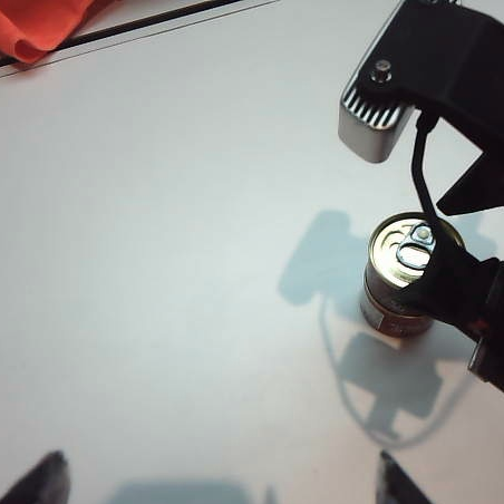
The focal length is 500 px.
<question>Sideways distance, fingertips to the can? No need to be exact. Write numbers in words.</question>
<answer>three inches right</answer>
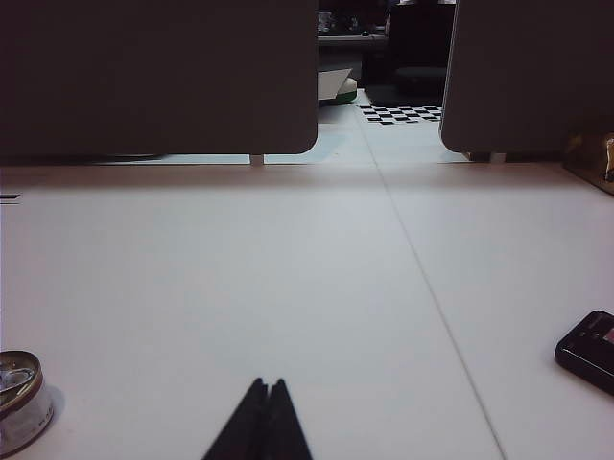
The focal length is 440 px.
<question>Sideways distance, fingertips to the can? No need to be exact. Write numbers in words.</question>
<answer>six inches left</answer>
